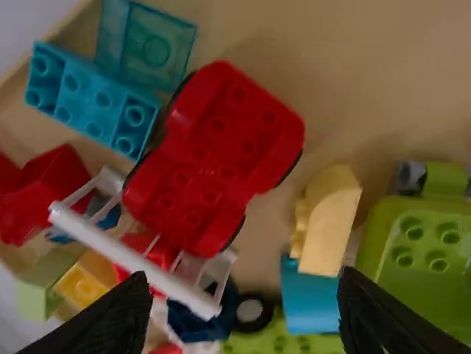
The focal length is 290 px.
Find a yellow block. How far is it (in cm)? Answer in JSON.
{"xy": [326, 206], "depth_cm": 13.0}
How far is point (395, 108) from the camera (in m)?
0.139
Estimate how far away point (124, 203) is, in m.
0.148
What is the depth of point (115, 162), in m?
0.170
